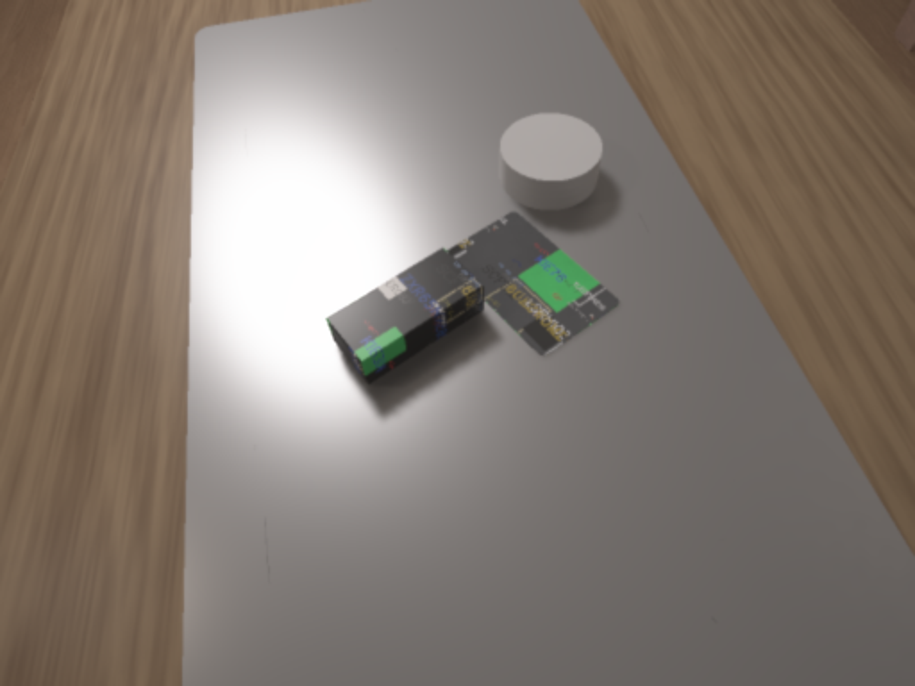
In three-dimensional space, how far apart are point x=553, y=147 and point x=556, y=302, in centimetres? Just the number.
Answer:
9.7
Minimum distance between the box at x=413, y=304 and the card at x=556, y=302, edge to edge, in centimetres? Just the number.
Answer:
0.4
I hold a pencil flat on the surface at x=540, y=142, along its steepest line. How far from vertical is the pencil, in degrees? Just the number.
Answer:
90
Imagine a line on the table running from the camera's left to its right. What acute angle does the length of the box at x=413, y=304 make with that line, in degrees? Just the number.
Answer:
37
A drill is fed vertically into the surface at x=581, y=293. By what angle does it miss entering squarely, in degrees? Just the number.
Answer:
0
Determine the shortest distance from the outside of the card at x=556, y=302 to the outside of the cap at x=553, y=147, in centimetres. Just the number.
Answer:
0.7
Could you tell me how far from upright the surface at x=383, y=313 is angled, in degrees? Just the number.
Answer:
90
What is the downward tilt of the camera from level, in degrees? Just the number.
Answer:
56
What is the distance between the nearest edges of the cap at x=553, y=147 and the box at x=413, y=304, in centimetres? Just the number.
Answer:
6.6
